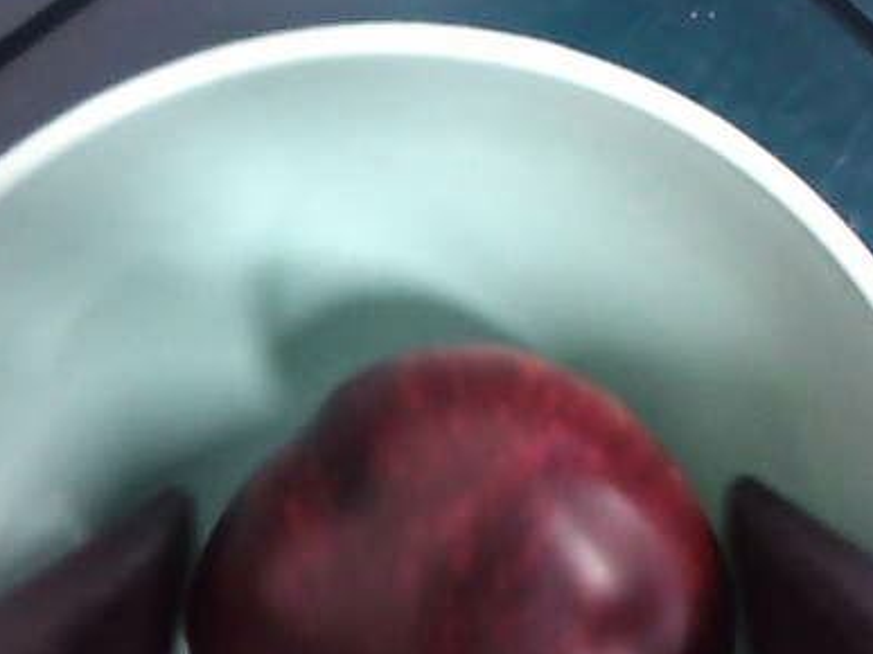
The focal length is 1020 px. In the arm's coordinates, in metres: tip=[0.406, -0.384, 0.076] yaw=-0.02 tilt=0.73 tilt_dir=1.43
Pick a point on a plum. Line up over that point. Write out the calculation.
Plum: at (459, 591)
Going straight down, the gripper lands at: (472, 511)
Offset right in the image ≈ -0.005 m
Offset up in the image ≈ -0.011 m
Image right, in the arm's axes = (cos(yaw), sin(yaw)) = (cos(-0.02), sin(-0.02)) = (1.000, -0.020)
Image up, in the arm's axes = (-sin(yaw), cos(yaw)) = (0.020, 1.000)
Move = offset right × image right + offset up × image up = -0.005 × (1.000, -0.020) + (-0.011) × (0.020, 1.000) = (-0.005, -0.011) m
Target = tip + move = (0.406, -0.384) + (-0.005, -0.011) = (0.401, -0.395) m
Distance to move = √((-0.005)² + (-0.011)²) = 0.012 m
Already lined up (within 0.02 m)? 0.012 < 0.02, so yes
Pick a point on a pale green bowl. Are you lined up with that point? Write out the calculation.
Pale green bowl: at (402, 174)
Going straight down, the gripper lands at: (472, 511)
Offset right in the image ≈ -0.009 m
Offset up in the image ≈ 0.046 m
Image right, in the arm's axes = (cos(yaw), sin(yaw)) = (cos(-0.02), sin(-0.02)) = (1.000, -0.020)
Image up, in the arm's axes = (-sin(yaw), cos(yaw)) = (0.020, 1.000)
Move = offset right × image right + offset up × image up = -0.009 × (1.000, -0.020) + 0.046 × (0.020, 1.000) = (-0.008, 0.046) m
Target = tip + move = (0.406, -0.384) + (-0.008, 0.046) = (0.398, -0.338) m
Distance to move = √((-0.008)² + 0.046²) = 0.047 m
Lined up (within 0.02 m)? 0.047 ≥ 0.02, so no
